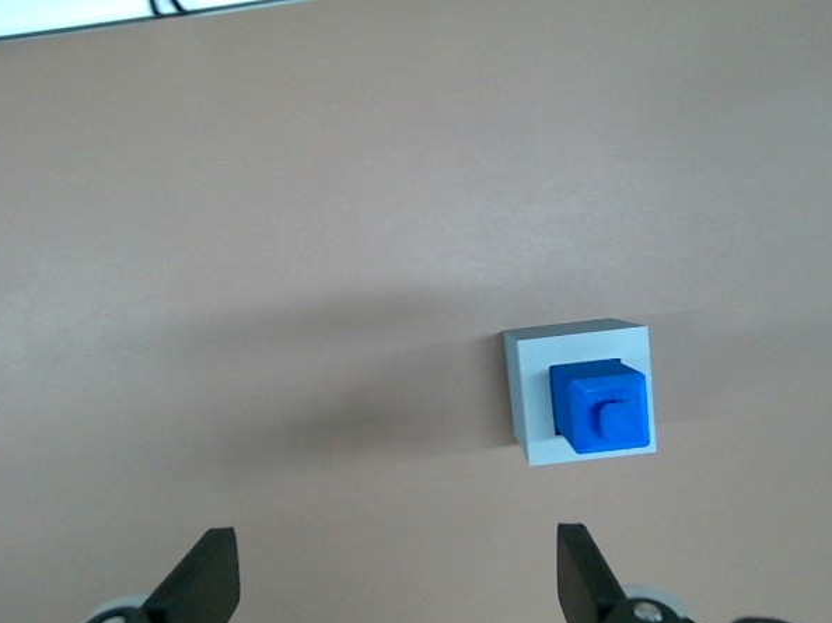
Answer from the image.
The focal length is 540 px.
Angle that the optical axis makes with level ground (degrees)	87 deg
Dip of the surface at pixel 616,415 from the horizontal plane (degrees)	9 deg
